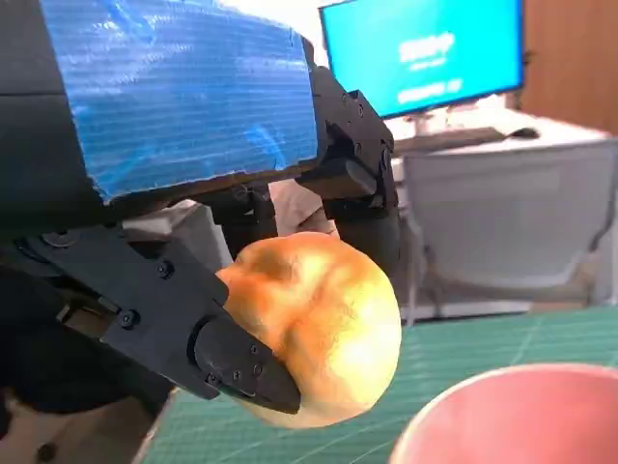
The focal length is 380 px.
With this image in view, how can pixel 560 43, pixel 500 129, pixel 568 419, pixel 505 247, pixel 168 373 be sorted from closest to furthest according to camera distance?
pixel 168 373 < pixel 568 419 < pixel 505 247 < pixel 500 129 < pixel 560 43

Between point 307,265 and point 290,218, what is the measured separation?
8.115 feet

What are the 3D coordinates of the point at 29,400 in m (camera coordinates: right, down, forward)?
(-0.807, 0.482, 1.086)

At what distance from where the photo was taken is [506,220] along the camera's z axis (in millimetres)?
915

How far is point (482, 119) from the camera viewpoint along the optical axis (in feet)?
4.436

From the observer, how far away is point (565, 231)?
0.868m

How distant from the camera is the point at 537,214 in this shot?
0.878m

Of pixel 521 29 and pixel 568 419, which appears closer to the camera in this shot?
pixel 568 419

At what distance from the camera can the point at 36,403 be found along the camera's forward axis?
1.089m

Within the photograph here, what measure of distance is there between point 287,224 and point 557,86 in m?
2.352

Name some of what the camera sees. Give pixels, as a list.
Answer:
- roll (314, 329)

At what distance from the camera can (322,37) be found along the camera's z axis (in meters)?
1.071

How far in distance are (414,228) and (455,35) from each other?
566 mm

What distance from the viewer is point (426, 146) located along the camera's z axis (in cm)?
108.6

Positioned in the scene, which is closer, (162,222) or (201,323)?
(201,323)

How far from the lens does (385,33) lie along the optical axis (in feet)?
3.467

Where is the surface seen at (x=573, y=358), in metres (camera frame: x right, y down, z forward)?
(0.255, 0.119, 0.360)

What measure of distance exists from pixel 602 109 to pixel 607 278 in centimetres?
261.7
